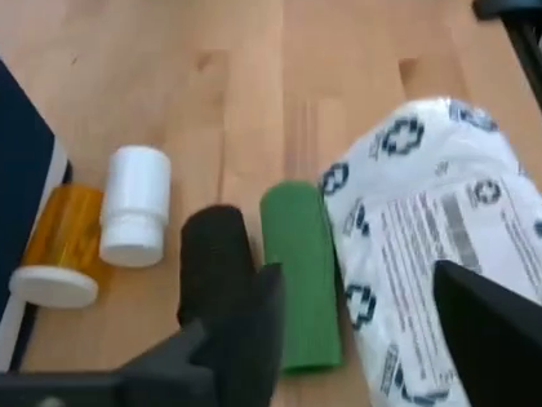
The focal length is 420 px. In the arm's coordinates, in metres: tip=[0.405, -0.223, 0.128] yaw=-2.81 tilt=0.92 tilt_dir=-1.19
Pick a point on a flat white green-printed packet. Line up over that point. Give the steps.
Flat white green-printed packet: at (417, 237)
Where the gripper would land: (352, 376)
Gap right in the picture ≈ 0.035 m
Gap up in the picture ≈ 0.056 m
Picture right, in the arm's axes = (cos(yaw), sin(yaw)) = (cos(-2.81), sin(-2.81)) = (-0.946, -0.326)
Picture up, in the arm's axes = (-sin(yaw), cos(yaw)) = (0.326, -0.946)
Move = gap right × picture right + gap up × picture up = 0.035 × (-0.946, -0.326) + 0.056 × (0.326, -0.946) = (-0.015, -0.064) m
Target = tip + move = (0.405, -0.223) + (-0.015, -0.064) = (0.390, -0.287) m
Distance to move = √((-0.015)² + (-0.064)²) = 0.066 m
Lined up before the move (within 0.02 m)? 0.066 ≥ 0.02, so no
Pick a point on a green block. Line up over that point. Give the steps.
Green block: at (297, 275)
Where the gripper would land: (352, 376)
Gap right in the picture ≈ -0.027 m
Gap up in the picture ≈ 0.043 m
Picture right, in the arm's axes = (cos(yaw), sin(yaw)) = (cos(-2.81), sin(-2.81)) = (-0.946, -0.326)
Picture up, in the arm's axes = (-sin(yaw), cos(yaw)) = (0.326, -0.946)
Move = gap right × picture right + gap up × picture up = -0.027 × (-0.946, -0.326) + 0.043 × (0.326, -0.946) = (0.040, -0.032) m
Target = tip + move = (0.405, -0.223) + (0.040, -0.032) = (0.445, -0.255) m
Distance to move = √(0.040² + (-0.032)²) = 0.051 m
Lined up before the move (within 0.02 m)? 0.051 ≥ 0.02, so no
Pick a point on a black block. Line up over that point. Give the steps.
Black block: at (214, 261)
Where the gripper would land: (352, 376)
Gap right in the picture ≈ -0.074 m
Gap up in the picture ≈ 0.054 m
Picture right, in the arm's axes = (cos(yaw), sin(yaw)) = (cos(-2.81), sin(-2.81)) = (-0.946, -0.326)
Picture up, in the arm's axes = (-sin(yaw), cos(yaw)) = (0.326, -0.946)
Move = gap right × picture right + gap up × picture up = -0.074 × (-0.946, -0.326) + 0.054 × (0.326, -0.946) = (0.088, -0.027) m
Target = tip + move = (0.405, -0.223) + (0.088, -0.027) = (0.493, -0.250) m
Distance to move = √(0.088² + (-0.027)²) = 0.092 m
Lined up before the move (within 0.02 m)? 0.092 ≥ 0.02, so no
